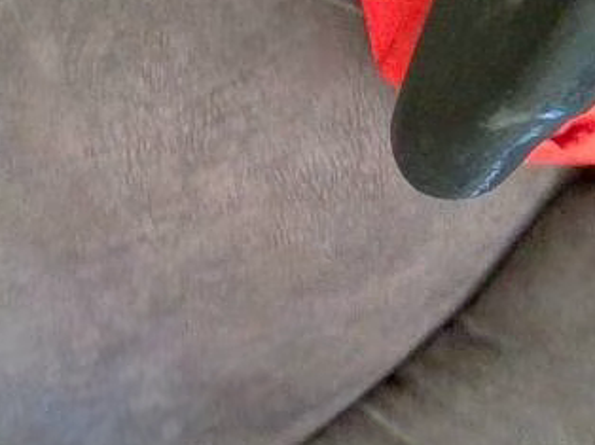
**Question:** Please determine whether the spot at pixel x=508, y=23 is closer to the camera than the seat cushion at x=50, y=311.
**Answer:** yes

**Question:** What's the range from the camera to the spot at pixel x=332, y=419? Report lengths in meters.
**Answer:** Somewhere near 0.554 m.

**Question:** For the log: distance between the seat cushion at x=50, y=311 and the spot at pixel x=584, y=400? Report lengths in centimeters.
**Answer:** It comes to 28.8 cm.

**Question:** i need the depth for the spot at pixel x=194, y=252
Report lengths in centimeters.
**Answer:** It's 36.4 cm away.

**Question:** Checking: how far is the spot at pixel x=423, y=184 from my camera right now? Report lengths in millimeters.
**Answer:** 105 mm from the camera.

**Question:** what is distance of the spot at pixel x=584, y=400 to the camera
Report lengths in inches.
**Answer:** The depth is 16.8 in.

